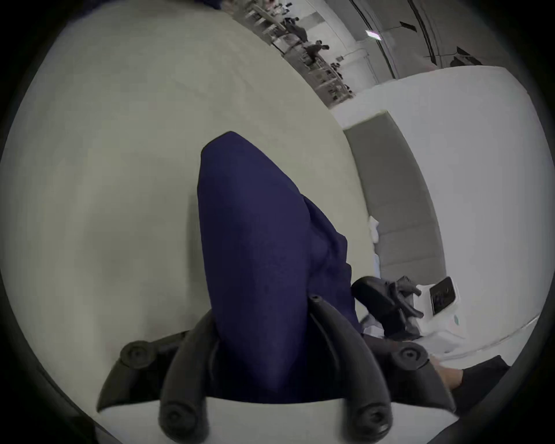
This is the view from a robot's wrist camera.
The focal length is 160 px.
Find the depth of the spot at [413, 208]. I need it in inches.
Looks like 26.4 inches.
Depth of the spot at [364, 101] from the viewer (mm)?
I'd estimate 1094 millimeters.
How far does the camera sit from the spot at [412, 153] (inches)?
Around 27.3 inches.
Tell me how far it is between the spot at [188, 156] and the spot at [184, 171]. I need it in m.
Roughly 0.018 meters in a straight line.
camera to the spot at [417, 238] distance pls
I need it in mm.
Somewhere near 638 millimeters.
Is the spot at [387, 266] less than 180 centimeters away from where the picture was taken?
Yep
